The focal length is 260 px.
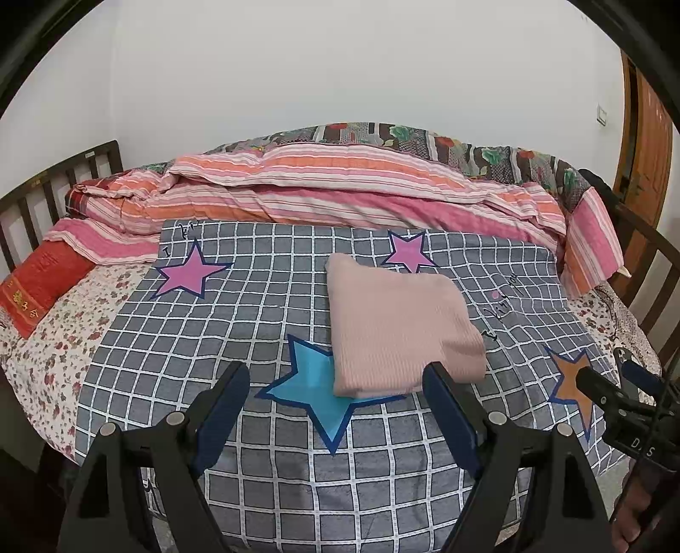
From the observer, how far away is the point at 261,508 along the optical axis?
0.652 feet

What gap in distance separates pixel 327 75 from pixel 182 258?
641 millimetres

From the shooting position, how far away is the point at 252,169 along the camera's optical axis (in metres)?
0.54

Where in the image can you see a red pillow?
[38, 285]

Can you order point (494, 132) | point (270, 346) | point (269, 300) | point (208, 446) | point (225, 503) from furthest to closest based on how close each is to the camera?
point (494, 132) > point (269, 300) > point (270, 346) > point (225, 503) > point (208, 446)

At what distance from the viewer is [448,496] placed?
206 mm

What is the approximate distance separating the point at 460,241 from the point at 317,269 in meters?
0.33

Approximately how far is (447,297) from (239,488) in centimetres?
38.8

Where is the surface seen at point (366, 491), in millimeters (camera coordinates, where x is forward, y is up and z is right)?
(216, -205, 32)

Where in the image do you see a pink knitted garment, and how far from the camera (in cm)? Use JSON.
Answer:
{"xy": [400, 323], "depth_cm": 34.2}

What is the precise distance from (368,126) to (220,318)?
603mm

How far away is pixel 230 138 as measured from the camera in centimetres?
68.8

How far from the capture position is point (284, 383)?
0.31 meters

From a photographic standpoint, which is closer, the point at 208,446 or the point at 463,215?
the point at 208,446

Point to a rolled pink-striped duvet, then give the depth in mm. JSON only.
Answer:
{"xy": [340, 192], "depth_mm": 536}

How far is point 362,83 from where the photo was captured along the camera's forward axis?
559 millimetres

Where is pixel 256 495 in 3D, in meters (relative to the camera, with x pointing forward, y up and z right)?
(0.209, -0.212, -0.085)

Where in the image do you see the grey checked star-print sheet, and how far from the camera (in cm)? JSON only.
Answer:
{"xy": [204, 340], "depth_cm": 35.0}

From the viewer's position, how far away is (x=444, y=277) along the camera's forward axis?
43.4 centimetres

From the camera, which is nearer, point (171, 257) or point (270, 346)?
point (270, 346)

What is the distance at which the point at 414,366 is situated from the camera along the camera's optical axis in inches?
11.33
